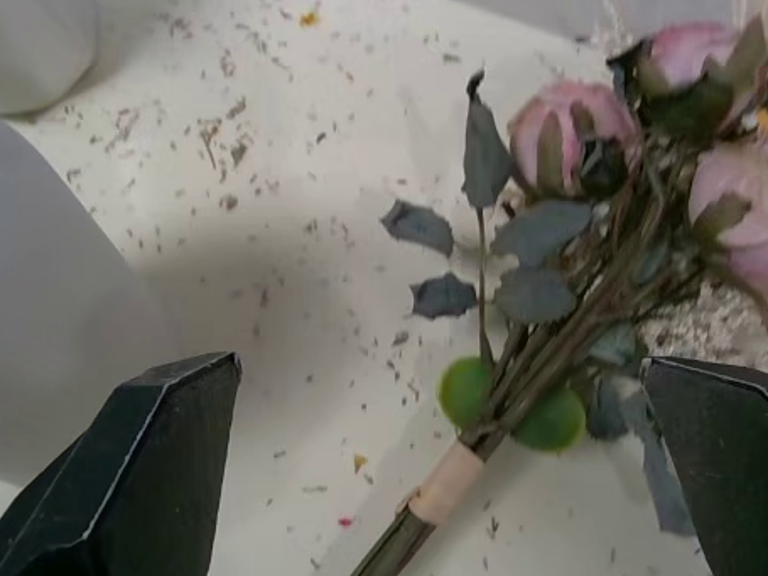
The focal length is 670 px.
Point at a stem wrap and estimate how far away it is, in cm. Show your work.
Location: (446, 483)
Opposite edges: (420, 519), (472, 452)
Span in pixels = √((472 - 420)² + (519 - 452)²) = 85 px
Physical span ≈ 2.6 cm
Distance = focal length × physical span / span in pixels = 670 × 2.6 / 85 = 20.5 cm
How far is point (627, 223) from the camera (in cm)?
21.2
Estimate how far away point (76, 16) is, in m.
0.278
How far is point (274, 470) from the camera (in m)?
0.227
